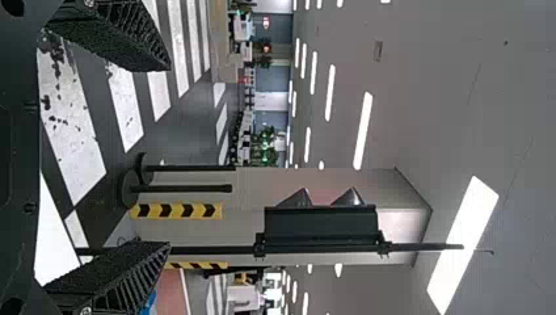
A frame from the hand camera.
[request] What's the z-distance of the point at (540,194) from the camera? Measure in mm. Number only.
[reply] 1562
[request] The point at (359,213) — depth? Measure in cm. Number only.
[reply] 178.2
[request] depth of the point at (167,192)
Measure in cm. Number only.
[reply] 239.7
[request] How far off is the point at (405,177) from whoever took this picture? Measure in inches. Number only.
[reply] 120.4
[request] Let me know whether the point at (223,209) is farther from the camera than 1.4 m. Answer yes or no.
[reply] yes
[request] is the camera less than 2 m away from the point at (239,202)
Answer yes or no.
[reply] no
